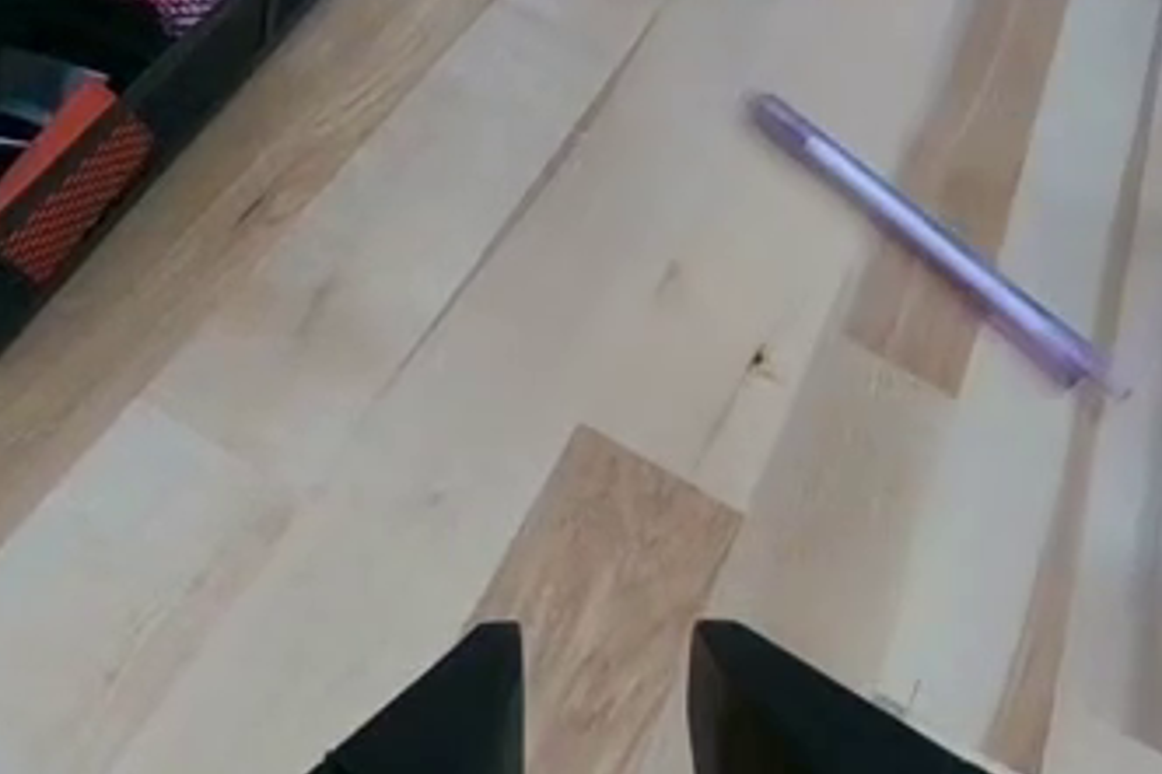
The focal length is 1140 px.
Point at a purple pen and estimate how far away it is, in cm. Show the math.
Location: (936, 239)
Edge pixels: (749, 101), (1118, 396)
Apparent span = √((1118 - 749)² + (396 - 101)²) = 472 px
Actual span ≈ 14.5 cm
Distance from the camera = focal length · actual span / apparent span = 1140 · 14.5 / 472 = 35.0 cm
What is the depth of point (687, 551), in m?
0.267
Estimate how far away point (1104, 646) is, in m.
0.288
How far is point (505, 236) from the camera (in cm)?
30.3
